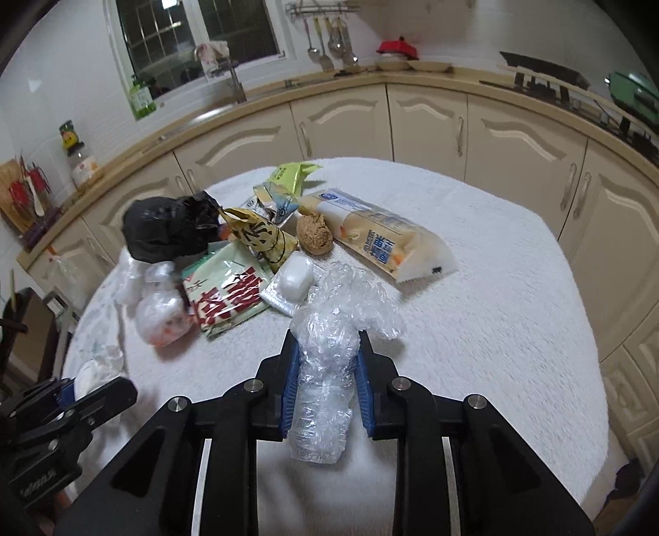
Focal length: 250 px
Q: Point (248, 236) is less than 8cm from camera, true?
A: No
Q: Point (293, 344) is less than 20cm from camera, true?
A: Yes
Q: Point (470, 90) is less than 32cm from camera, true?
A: No
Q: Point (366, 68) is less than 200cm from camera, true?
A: Yes
